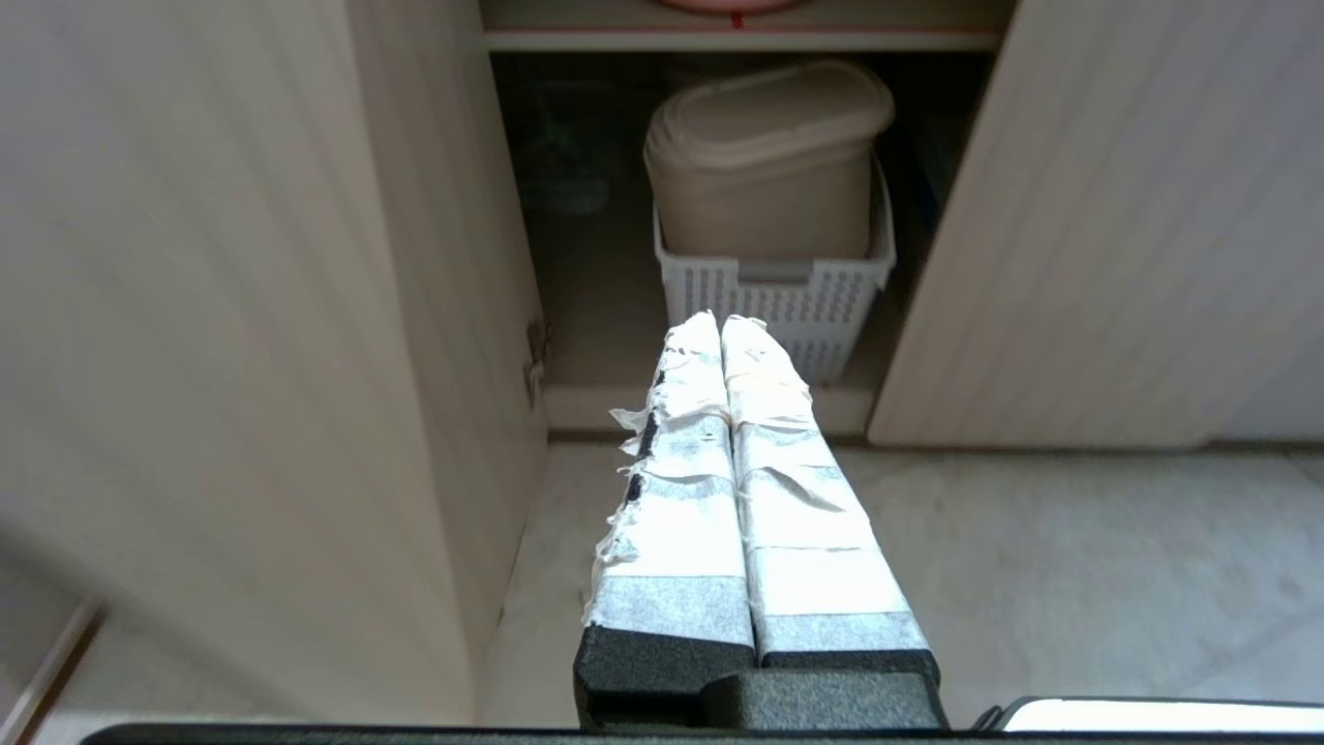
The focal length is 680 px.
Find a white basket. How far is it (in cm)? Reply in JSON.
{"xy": [811, 296], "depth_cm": 74.5}
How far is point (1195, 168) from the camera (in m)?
0.53
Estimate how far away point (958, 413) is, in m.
0.78
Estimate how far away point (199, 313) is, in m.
0.30
